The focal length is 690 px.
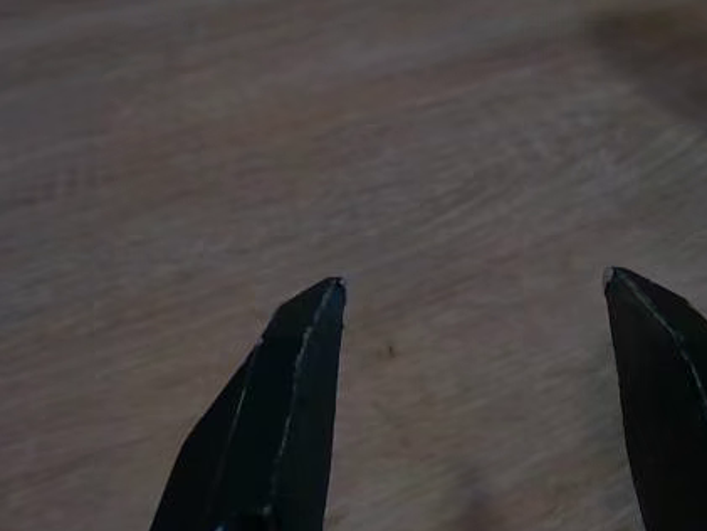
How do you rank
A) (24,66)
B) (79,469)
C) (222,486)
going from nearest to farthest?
(222,486) → (79,469) → (24,66)

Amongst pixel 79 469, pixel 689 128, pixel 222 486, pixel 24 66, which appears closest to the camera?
pixel 222 486

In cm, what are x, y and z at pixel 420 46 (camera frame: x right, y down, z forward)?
(3.1, -10.2, 30.7)

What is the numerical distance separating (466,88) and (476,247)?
0.302ft

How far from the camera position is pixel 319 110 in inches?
11.09

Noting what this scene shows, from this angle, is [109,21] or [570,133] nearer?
[570,133]

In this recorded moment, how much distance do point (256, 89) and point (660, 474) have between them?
0.25 metres

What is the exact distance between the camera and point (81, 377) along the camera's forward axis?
0.677 ft

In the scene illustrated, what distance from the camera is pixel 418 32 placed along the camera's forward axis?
1.034ft

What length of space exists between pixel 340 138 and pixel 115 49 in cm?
13.5

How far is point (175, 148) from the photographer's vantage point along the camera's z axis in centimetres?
27.4

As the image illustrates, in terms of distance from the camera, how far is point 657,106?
259 mm

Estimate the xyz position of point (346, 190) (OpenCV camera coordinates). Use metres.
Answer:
(-0.002, -0.027, 0.246)

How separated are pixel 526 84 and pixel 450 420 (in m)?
0.16

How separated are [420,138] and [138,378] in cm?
13.2

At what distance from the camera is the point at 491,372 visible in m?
0.19

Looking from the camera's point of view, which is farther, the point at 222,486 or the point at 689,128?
the point at 689,128

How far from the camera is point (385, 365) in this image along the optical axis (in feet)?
0.64

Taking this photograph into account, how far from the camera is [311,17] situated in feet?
1.09

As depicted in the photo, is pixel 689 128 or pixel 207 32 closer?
pixel 689 128

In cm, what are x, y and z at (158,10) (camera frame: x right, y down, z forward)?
(-9.9, -13.1, 35.1)

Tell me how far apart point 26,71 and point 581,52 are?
25.4 cm

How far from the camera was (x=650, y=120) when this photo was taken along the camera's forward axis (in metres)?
0.25
